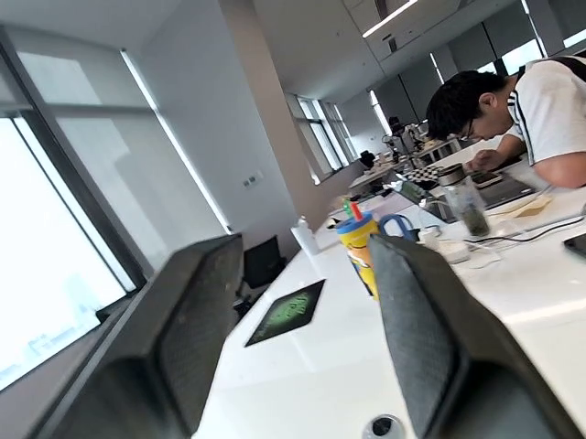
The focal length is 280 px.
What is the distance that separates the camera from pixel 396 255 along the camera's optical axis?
0.228 ft

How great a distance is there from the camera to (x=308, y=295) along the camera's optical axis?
92.0cm

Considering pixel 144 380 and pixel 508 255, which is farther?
pixel 508 255

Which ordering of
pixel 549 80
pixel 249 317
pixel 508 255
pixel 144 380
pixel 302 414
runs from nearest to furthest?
pixel 144 380, pixel 302 414, pixel 508 255, pixel 549 80, pixel 249 317

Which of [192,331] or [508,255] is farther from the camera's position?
[508,255]

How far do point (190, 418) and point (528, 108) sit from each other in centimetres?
98.2

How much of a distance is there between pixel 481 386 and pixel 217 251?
68mm

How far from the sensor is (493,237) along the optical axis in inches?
25.28

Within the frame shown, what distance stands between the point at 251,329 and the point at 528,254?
751mm

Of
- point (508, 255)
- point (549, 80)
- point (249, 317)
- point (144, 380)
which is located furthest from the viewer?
point (249, 317)

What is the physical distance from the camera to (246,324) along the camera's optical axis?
38.25 inches

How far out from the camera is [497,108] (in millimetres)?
862

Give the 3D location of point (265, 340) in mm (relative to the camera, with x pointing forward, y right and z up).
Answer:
(770, -92, -300)

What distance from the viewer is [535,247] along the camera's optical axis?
538mm

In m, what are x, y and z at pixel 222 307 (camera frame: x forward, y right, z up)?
(0.086, -0.023, -0.023)

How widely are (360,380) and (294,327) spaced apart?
0.32 m

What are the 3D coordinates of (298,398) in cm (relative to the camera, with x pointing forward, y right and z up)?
(48.1, 0.1, -28.6)

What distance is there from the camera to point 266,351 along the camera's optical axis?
2.291 feet

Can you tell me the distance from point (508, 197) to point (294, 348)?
0.73 metres

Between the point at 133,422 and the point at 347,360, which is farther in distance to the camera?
the point at 347,360

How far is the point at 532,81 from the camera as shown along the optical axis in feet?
2.38

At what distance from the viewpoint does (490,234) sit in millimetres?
667
